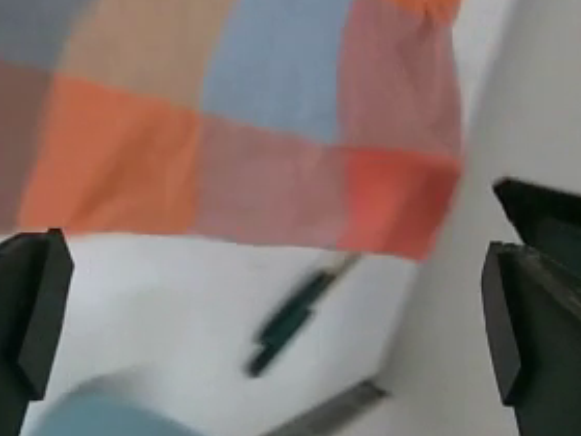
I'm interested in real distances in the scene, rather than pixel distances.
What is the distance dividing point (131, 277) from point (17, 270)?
308 millimetres

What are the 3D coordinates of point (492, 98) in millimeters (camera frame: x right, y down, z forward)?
(234, -139, 933)

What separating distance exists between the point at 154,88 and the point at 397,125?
0.291m

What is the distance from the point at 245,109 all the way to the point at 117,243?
4.22 inches

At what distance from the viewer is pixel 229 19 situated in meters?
0.413

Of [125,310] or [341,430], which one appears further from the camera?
[341,430]

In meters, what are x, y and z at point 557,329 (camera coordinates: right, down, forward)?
(0.038, 0.016, 0.116)

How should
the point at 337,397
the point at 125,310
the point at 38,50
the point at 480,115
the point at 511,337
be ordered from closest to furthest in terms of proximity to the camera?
the point at 511,337 → the point at 38,50 → the point at 125,310 → the point at 337,397 → the point at 480,115

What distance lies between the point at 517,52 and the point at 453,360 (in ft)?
1.199

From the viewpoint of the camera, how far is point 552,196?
51.3 cm

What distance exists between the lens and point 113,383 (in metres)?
0.469

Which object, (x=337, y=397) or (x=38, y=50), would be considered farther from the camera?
(x=337, y=397)

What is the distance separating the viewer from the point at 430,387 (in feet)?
3.227

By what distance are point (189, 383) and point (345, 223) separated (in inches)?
6.71

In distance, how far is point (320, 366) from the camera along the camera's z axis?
0.755 meters

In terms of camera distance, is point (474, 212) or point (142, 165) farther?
point (474, 212)

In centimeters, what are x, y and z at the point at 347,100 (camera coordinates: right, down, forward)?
(3.9, -8.1, 55.9)

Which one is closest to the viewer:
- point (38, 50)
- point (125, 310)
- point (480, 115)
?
point (38, 50)

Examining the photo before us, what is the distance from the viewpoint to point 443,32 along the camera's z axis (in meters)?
0.650

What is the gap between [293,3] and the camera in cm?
45.7

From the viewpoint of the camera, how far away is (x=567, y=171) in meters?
0.901

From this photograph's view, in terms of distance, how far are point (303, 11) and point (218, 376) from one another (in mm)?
263

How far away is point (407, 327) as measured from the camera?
0.993 m
